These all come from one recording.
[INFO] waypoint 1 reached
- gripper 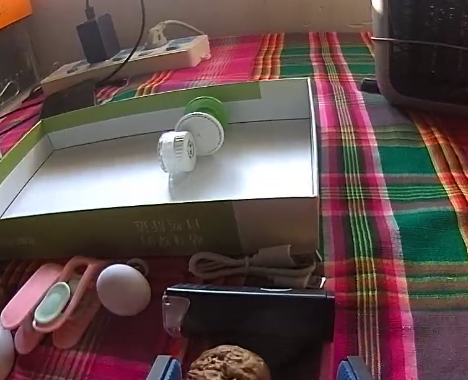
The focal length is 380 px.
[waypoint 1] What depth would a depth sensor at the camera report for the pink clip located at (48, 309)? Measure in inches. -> The pink clip located at (48, 309) sits about 6.0 inches away.
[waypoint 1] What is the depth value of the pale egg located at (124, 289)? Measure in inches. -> Somewhere near 6.3 inches.
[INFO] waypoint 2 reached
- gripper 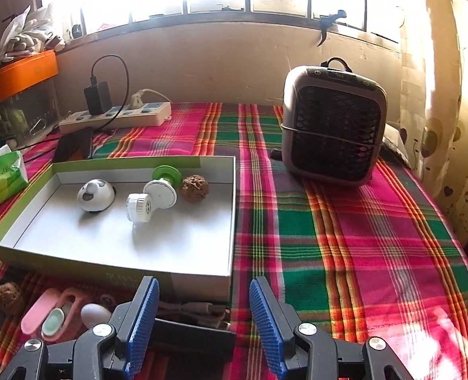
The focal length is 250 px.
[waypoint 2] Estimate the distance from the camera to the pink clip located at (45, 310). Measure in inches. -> About 4.7 inches.
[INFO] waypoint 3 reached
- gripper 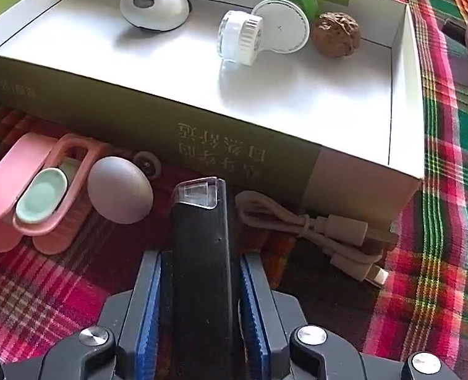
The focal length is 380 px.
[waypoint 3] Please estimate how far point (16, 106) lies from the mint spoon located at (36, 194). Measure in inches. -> I get 2.9 inches.
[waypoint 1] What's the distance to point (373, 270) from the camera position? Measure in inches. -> It's 6.5 inches away.
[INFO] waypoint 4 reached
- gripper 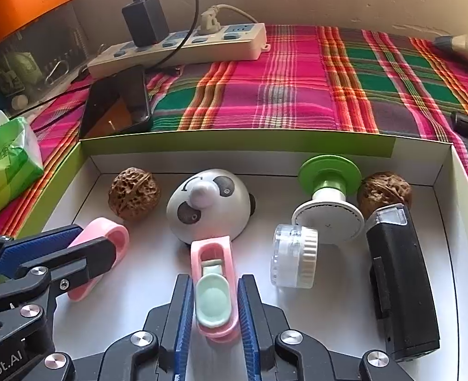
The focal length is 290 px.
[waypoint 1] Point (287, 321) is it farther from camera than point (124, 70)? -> Nope.
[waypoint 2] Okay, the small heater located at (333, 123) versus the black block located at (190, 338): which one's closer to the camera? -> The black block is the nearer one.
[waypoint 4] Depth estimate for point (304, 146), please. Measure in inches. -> About 6.0 inches from the camera.
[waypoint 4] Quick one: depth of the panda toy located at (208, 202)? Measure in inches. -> Close to 5.5 inches.
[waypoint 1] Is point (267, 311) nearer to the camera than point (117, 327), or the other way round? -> It's point (267, 311).
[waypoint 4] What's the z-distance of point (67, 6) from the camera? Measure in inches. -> I'd estimate 15.2 inches.
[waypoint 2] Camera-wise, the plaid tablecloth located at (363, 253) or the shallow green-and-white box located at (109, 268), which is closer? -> The shallow green-and-white box, it seems.
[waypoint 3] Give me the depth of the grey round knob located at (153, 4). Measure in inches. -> I'd say 8.0 inches.
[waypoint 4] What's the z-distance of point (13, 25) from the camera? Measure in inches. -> About 11.0 inches from the camera.
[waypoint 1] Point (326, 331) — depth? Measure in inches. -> Roughly 4.9 inches from the viewpoint.
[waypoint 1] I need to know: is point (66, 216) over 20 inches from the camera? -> Nope.
